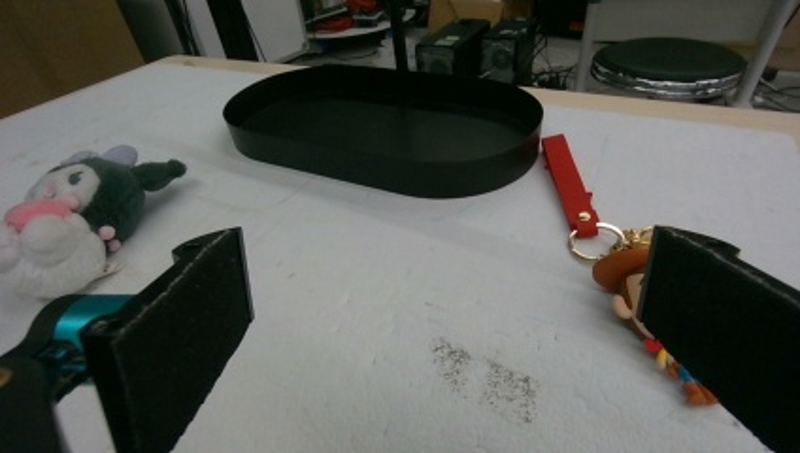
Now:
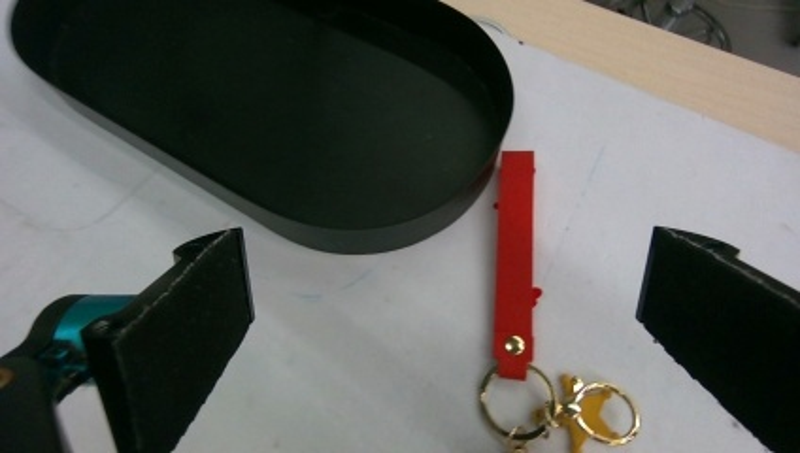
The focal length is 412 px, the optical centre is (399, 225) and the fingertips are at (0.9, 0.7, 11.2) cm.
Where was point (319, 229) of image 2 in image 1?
[426, 169]
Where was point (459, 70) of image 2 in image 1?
[499, 115]
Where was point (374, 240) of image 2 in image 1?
[467, 177]
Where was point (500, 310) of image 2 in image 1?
[568, 203]
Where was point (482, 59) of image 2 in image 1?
[517, 106]
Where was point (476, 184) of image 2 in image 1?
[525, 150]
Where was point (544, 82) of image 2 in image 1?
[556, 115]
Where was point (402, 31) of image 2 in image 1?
[458, 104]
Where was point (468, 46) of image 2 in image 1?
[503, 99]
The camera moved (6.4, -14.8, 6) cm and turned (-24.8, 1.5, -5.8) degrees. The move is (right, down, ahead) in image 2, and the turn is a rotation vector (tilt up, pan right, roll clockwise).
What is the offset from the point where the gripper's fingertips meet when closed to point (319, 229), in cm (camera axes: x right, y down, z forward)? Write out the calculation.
Match in image 1: (426, 169)
Lens distortion: small
Corrected for the turn = (426, 169) rotated by (24.8, -1.5, 5.8) degrees = (435, -34)
Disparity in y = -34 − 229 = -263 px
Pixels from centre = -34 − 225 = -259 px
Depth = (focal length × move down − pixels from centre × move ahead) ÷ disparity = (412 × (-14.8) − (-259) × 6) ÷ (-263) = (-6097.6 − (-1554)) ÷ (-263) = -4543.6 ÷ (-263) = 17.3 cm
Right of the camera = (x − centre x) × depth ÷ focal length = (319 − 399) × 17.3 ÷ 412 = -3.4 cm
Down from the camera = (y − centre y) × depth ÷ focal length = (229 − 225) × 17.3 ÷ 412 = 0.2 cm
Offset = (right, down, depth) − fingertips = (-3.4, 0.2, 17.3) − (0.9, 0.7, 11.2) = (-4.3, -0.5, 6.1) cm
Would closing now pinch that exact spot? no
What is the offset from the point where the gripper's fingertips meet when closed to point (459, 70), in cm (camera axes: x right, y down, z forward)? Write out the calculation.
Match in image 1: (499, 115)
Lens distortion: small
Corrected for the turn = (499, 115) rotated by (24.8, -1.5, 5.8) degrees = (534, -101)
Disparity in y = -101 − 70 = -171 px
Pixels from centre = -101 − 225 = -326 px
Depth = (focal length × move down − pixels from centre × move ahead) ÷ disparity = (412 × (-14.8) − (-326) × 6) ÷ (-171) = (-6097.6 − (-1956)) ÷ (-171) = -4141.6 ÷ (-171) = 24.2 cm
Right of the camera = (x − centre x) × depth ÷ focal length = (459 − 399) × 24.2 ÷ 412 = 3.5 cm
Down from the camera = (y − centre y) × depth ÷ focal length = (70 − 225) × 24.2 ÷ 412 = -9.1 cm
Offset = (right, down, depth) − fingertips = (3.5, -9.1, 24.2) − (0.9, 0.7, 11.2) = (2.6, -9.8, 13.0) cm
Would closing now pinch that exact spot? no
